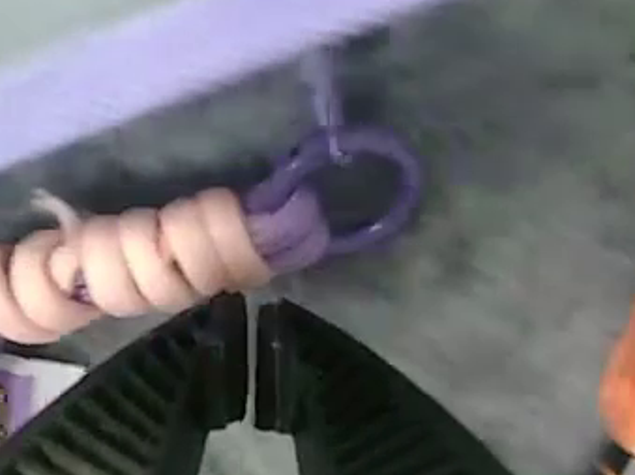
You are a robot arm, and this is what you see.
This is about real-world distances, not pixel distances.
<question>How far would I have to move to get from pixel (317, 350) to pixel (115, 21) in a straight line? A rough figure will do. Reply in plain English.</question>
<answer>Just about 2 inches.</answer>
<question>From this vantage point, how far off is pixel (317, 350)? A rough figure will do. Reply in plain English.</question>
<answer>5 inches.</answer>
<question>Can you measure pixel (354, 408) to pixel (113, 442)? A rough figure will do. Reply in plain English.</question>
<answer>I'd say 1 inch.</answer>
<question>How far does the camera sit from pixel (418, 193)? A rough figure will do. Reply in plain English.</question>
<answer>Looks like 5 inches.</answer>
